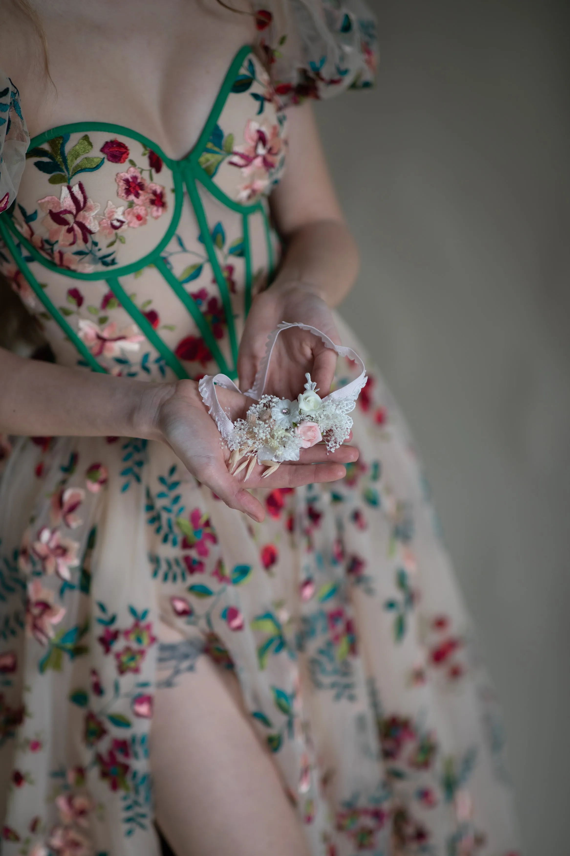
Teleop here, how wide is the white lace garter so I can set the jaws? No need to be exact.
Somewhere near 12 cm.
